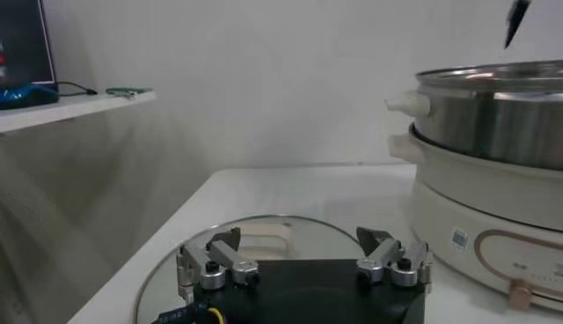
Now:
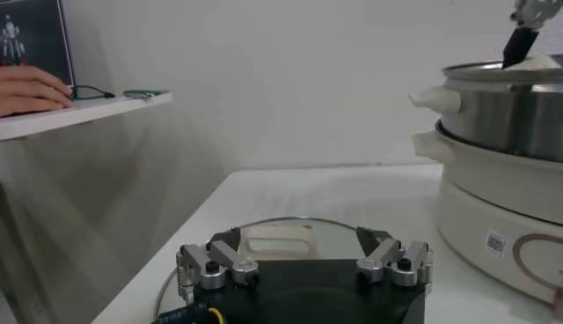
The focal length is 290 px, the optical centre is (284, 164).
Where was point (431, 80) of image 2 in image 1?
[410, 83]
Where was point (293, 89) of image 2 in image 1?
[277, 89]
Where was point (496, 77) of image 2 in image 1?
[462, 85]
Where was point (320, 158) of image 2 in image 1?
[303, 157]
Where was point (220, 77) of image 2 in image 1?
[205, 76]
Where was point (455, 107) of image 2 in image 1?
[425, 112]
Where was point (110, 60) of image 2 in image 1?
[93, 56]
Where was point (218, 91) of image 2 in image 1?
[203, 89]
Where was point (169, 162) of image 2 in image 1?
[153, 160]
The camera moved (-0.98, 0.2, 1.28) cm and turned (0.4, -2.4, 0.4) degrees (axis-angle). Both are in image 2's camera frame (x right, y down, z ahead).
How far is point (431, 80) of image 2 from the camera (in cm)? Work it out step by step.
In image 1: (410, 83)
Lens distortion: small
With the camera's turn undone = (410, 83) rotated by (-0.4, 2.4, -0.4) degrees = (424, 83)
Parallax in x = 424 − 431 = -7 px, too small to triangulate
Depth by eye ≈ 60.2 cm
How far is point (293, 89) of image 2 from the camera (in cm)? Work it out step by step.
In image 1: (277, 89)
Lens distortion: small
With the camera's turn undone = (277, 89) rotated by (-0.4, 2.4, -0.4) degrees = (289, 91)
Parallax in x = 289 − 293 = -4 px, too small to triangulate
Depth by eye ≈ 65.8 cm
